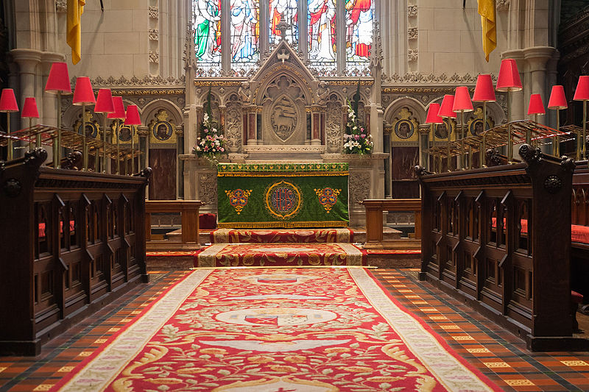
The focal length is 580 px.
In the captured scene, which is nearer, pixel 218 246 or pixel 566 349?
pixel 566 349

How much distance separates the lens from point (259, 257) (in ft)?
22.9

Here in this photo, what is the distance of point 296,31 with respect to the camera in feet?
42.0

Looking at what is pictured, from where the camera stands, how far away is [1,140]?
6.12 meters

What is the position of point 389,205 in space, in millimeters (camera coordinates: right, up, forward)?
(1240, -125, 7613)

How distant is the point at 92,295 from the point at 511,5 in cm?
962

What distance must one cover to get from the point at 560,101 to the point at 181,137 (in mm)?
6349

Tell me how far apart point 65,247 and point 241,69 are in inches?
274

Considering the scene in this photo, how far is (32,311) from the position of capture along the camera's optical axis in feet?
10.7

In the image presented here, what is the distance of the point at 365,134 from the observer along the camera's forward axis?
10.1 metres

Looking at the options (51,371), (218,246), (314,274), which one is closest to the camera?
(51,371)

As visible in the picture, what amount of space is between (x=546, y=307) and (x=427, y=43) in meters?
9.47

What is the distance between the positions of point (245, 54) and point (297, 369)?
1073cm

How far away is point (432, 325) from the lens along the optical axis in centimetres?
393

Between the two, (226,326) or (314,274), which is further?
(314,274)

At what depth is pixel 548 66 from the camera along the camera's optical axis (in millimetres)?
10555

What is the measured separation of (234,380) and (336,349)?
0.77m

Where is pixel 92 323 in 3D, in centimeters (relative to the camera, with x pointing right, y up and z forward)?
(-140, -89, 404)

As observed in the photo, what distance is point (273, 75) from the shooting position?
10.3 m

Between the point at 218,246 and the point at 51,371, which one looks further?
the point at 218,246

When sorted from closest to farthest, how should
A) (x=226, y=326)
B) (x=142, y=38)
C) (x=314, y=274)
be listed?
(x=226, y=326) < (x=314, y=274) < (x=142, y=38)

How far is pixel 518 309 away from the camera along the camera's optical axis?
11.8 feet

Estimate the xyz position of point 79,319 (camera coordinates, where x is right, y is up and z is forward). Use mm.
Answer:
(-1506, -868, 4078)
